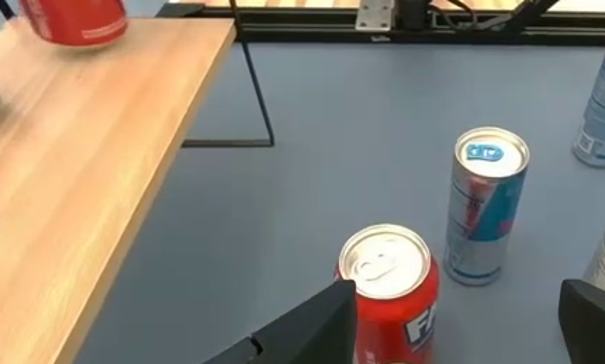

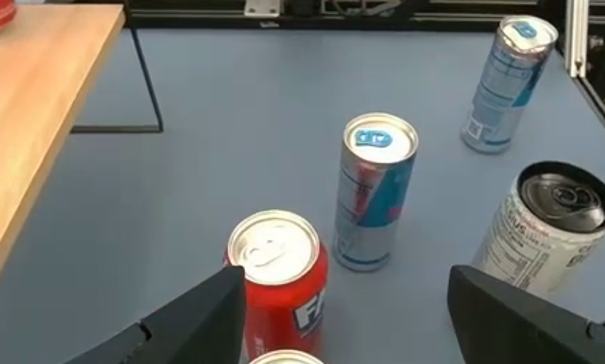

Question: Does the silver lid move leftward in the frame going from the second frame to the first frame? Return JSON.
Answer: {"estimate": "no"}

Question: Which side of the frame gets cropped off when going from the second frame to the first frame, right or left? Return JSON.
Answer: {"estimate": "right"}

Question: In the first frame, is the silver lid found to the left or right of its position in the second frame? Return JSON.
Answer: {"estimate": "right"}

